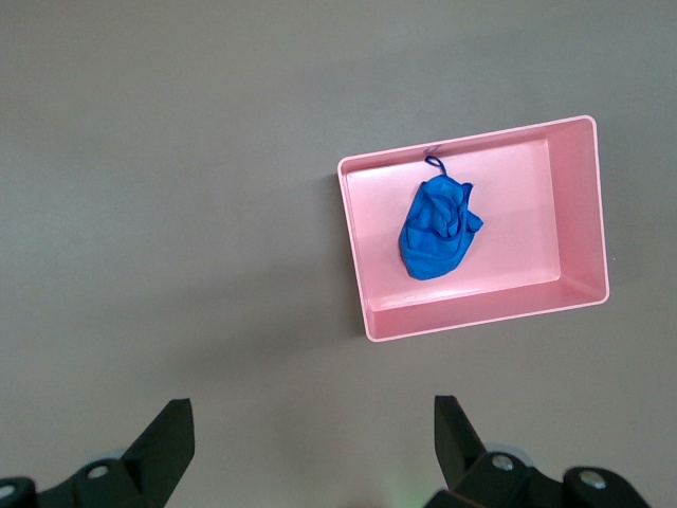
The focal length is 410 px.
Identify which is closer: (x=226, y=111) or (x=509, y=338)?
(x=226, y=111)

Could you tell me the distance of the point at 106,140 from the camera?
1.962 ft

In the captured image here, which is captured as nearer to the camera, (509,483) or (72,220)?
(509,483)

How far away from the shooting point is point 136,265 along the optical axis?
627mm

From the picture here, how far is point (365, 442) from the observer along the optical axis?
2.204 feet

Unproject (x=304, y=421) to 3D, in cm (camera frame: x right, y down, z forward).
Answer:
(-6.0, 27.1, 66.6)

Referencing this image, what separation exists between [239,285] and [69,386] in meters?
0.331

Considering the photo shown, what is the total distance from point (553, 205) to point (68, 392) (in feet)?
2.688

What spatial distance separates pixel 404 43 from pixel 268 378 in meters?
0.543

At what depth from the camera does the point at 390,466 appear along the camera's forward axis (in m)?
0.678

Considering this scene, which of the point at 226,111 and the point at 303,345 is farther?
the point at 303,345

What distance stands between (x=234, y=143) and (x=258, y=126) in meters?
0.044

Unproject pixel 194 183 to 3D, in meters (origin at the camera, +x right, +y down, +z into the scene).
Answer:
(-0.218, -0.107, 0.607)

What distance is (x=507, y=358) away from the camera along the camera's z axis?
64.8 cm

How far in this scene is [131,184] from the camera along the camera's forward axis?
608 mm

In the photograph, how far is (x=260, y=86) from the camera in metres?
0.586

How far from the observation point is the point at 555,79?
0.583 metres
